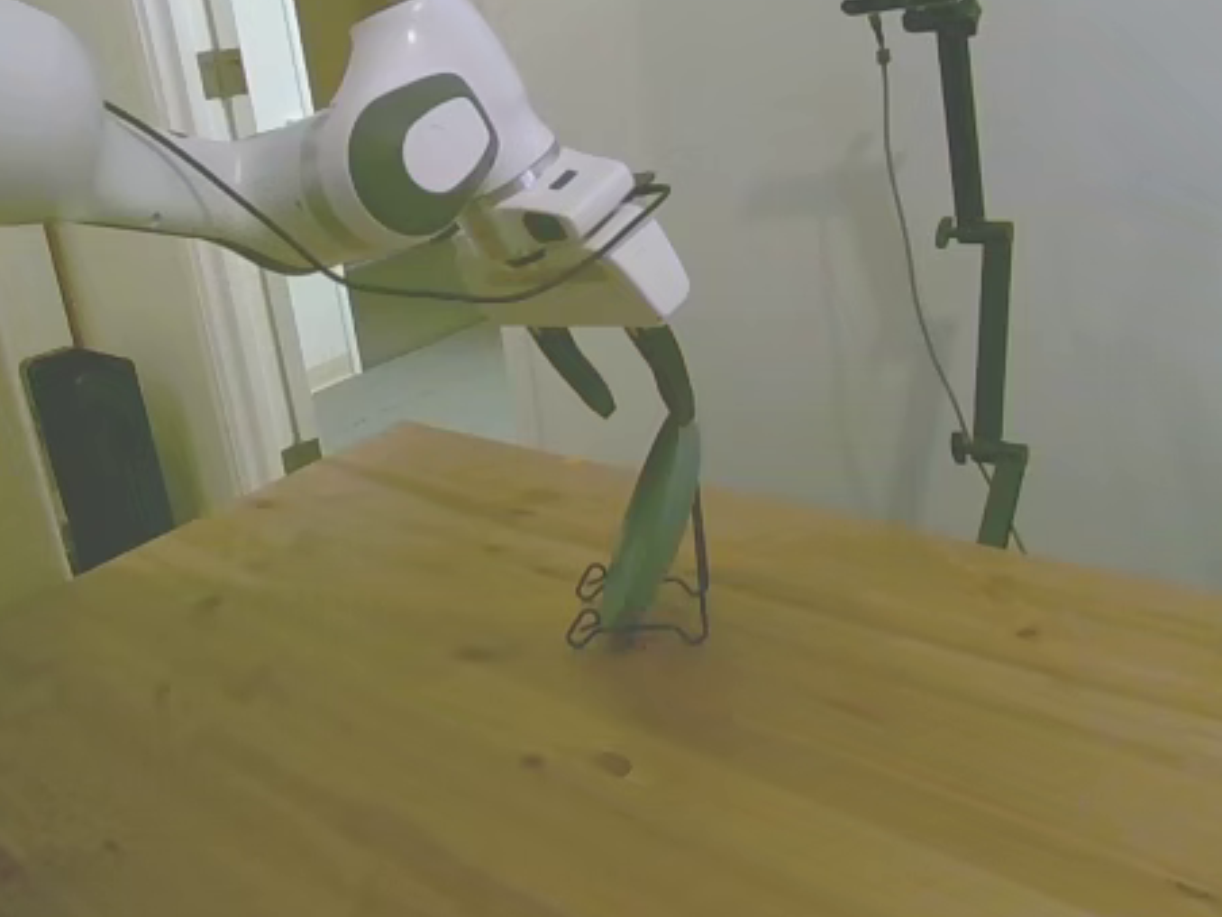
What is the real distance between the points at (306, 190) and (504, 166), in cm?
12.9
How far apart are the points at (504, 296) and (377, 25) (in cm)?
23.2
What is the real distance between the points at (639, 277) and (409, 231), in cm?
15.0
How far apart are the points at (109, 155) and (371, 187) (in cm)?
14.3
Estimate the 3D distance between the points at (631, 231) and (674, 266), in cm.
3.9
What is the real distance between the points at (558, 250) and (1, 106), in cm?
34.2
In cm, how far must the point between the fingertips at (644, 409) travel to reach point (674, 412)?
5.0
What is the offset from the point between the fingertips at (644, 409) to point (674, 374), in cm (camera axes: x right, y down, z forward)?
1.7, -3.0, -5.5
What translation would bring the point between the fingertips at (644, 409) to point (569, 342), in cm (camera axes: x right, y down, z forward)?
-5.8, -5.1, 0.6
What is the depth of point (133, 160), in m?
0.60
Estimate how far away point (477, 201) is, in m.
0.69
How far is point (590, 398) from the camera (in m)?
0.82
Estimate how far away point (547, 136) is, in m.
0.70
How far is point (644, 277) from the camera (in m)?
0.67
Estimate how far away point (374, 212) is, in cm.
60.3
